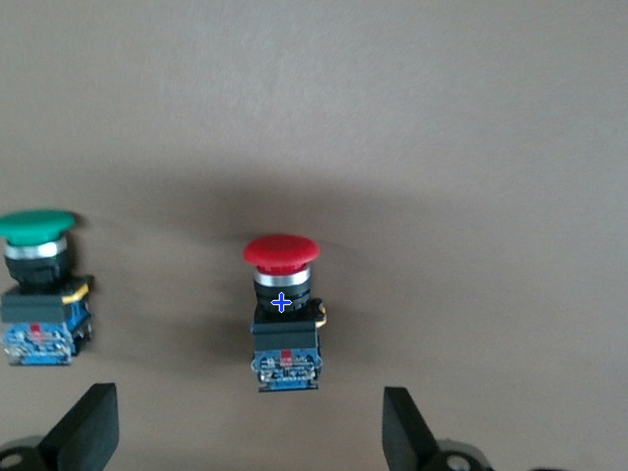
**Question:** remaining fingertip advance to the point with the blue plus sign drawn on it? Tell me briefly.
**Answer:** 6.6 centimetres more.

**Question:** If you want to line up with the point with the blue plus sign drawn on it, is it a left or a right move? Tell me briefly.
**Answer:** My answer: right.

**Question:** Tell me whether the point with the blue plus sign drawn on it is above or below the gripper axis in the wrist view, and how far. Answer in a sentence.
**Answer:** That's 1.7 centimetres up, gripper frame.

